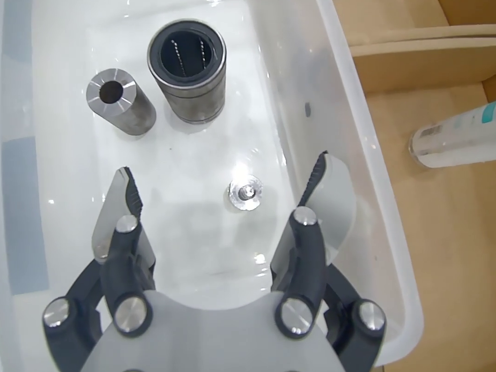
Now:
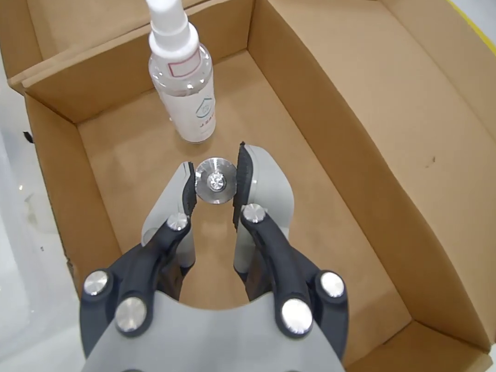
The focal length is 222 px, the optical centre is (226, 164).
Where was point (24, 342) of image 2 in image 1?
hidden
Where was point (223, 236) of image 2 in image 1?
[428, 273]
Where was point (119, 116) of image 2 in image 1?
hidden
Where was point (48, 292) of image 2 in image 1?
[242, 279]
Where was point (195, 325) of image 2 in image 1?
on the gripper
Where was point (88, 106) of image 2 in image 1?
hidden
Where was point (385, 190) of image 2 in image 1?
out of view
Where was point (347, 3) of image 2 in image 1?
out of view
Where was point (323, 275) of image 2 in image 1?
on the gripper
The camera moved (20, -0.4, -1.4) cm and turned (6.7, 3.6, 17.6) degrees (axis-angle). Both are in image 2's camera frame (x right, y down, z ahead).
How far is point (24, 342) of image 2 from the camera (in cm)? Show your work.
Match in image 1: hidden, so can't triangulate
Depth ≈ 18.2 cm
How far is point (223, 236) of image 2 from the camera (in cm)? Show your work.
Match in image 1: (428, 273)
Lens distortion: too large to triangulate
Depth ≈ 20.4 cm
